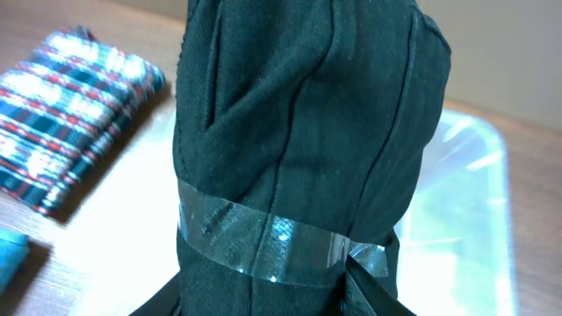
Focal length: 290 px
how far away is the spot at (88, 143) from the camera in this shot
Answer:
32.9 cm
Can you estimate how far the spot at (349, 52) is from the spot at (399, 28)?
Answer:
2.5 cm
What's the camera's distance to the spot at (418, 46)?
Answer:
9.0 cm
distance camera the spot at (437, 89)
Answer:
9.9 cm
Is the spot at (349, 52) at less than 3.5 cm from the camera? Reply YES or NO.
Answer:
NO
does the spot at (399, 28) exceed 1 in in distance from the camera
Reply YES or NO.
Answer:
YES
